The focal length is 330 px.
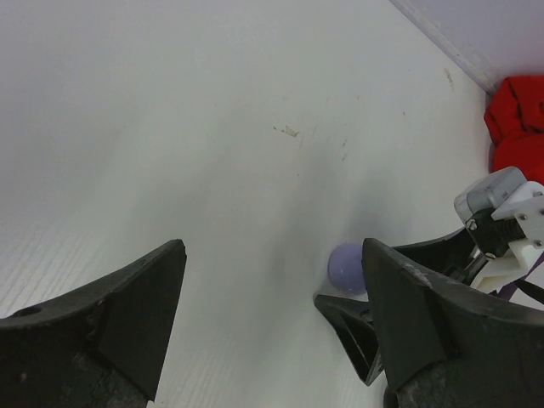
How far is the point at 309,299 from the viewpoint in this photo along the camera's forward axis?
0.998 feet

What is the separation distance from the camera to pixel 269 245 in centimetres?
29.7

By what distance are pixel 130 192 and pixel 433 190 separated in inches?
13.56

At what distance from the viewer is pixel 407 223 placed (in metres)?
0.378

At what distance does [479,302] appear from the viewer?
81 mm

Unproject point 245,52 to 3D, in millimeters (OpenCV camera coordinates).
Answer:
(-32, -149, 326)

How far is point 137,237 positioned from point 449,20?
18.71 inches

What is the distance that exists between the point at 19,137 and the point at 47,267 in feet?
0.306

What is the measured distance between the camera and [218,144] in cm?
29.4

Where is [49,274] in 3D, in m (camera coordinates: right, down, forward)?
(-0.154, 0.048, 0.222)

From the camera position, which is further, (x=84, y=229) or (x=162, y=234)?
(x=162, y=234)

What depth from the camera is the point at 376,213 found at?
0.360 metres

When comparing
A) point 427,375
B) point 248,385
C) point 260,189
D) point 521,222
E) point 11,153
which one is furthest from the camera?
point 260,189

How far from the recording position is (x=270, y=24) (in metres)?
0.347

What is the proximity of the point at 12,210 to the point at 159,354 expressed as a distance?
0.178 meters

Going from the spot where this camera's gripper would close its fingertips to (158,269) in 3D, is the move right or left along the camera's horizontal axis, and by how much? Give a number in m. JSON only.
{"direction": "left", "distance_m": 0.038}

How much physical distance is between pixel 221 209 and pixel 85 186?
104 millimetres

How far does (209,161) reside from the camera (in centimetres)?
28.8

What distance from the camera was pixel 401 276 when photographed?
0.336 ft

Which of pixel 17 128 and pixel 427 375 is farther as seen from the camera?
pixel 17 128

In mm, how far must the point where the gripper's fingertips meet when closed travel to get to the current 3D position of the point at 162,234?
140

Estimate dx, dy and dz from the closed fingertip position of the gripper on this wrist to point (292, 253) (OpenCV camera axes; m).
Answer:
(0.017, 0.027, 0.157)

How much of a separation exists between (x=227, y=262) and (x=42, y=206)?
5.50 inches

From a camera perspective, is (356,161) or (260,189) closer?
(260,189)

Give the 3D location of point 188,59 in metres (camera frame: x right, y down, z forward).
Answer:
(-0.080, -0.130, 0.298)

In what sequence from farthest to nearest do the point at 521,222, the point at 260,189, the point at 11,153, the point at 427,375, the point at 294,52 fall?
the point at 294,52 > the point at 260,189 > the point at 11,153 > the point at 521,222 > the point at 427,375

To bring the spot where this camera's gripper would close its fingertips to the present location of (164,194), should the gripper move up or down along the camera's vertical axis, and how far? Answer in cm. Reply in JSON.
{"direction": "up", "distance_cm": 2.6}
